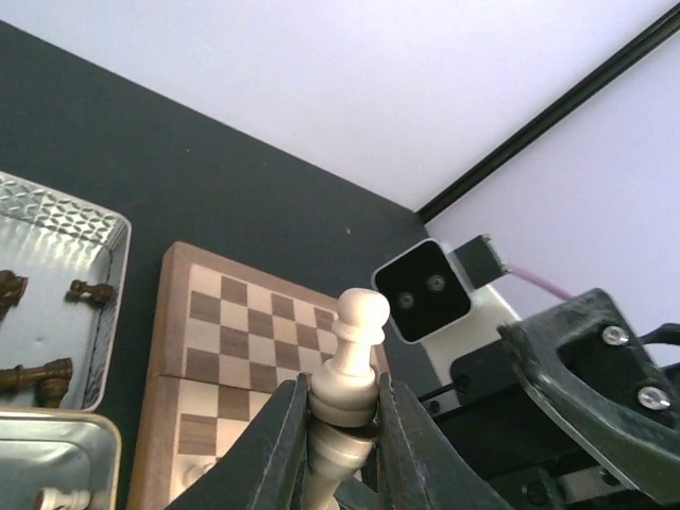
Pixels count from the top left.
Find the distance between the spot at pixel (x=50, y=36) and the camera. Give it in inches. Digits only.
20.1
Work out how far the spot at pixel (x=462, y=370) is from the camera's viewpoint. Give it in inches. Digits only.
7.1
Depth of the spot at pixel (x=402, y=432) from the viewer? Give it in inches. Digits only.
2.6
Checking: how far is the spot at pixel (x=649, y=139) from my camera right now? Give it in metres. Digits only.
0.749
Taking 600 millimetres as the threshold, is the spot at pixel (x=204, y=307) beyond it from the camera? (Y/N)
N.
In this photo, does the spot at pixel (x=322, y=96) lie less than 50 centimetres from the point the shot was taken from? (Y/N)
N.
